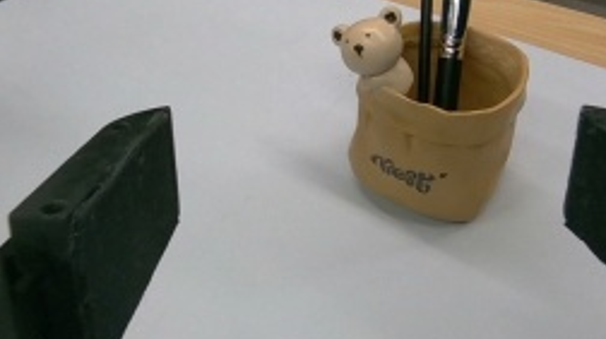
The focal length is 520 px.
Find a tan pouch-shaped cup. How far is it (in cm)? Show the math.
Pixel: (426, 152)
Endpoints: (359, 96), (510, 139)
Size in the image = √((510 − 359)² + (139 − 96)²) = 157 px
Actual size ≈ 7.1 cm
Distance = focal length × actual size / size in the image = 520 × 7.1 / 157 = 23.5 cm
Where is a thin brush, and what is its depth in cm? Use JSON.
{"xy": [426, 1], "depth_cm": 26.3}
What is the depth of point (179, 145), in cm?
32.8
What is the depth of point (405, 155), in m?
0.242
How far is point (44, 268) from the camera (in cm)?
6.4
